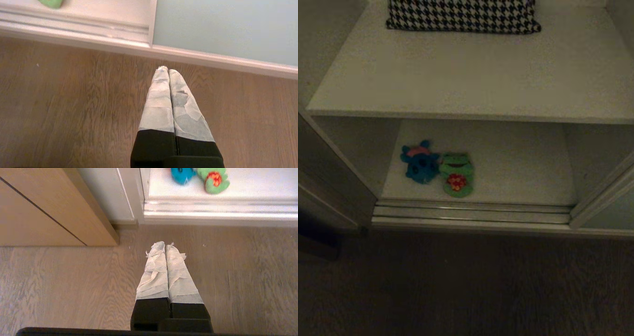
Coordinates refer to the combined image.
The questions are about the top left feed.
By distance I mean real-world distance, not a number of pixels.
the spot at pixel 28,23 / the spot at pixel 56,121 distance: 17 inches
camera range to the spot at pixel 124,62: 30 inches
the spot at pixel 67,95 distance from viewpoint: 28 inches
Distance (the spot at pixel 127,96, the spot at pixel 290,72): 28 inches
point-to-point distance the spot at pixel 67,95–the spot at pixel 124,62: 11 inches
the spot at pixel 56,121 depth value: 26 inches
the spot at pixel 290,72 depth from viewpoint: 29 inches
